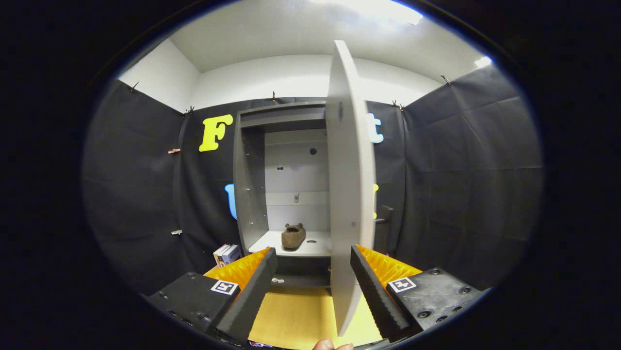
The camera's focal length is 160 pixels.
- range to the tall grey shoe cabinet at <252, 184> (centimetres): 66.6
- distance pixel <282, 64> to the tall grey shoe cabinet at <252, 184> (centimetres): 133.7
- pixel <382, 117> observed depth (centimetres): 107.8
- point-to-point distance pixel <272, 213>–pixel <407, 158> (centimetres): 104.6
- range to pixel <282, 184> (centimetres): 82.3
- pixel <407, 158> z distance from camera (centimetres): 106.3
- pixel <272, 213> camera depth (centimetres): 83.0
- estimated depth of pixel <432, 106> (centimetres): 74.3
